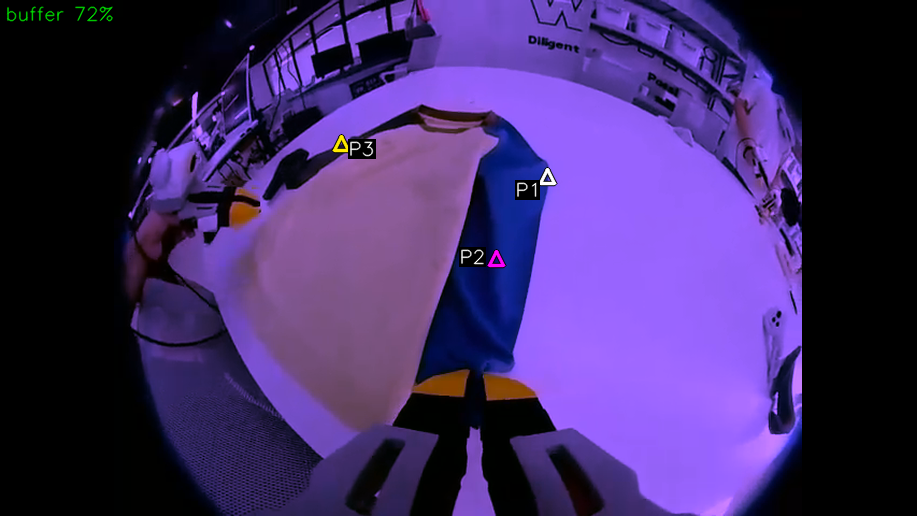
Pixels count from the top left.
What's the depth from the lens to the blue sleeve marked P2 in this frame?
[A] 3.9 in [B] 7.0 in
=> [B]
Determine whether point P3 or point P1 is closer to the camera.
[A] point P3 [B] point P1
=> [B]
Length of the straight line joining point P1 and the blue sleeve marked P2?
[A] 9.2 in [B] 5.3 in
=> [B]
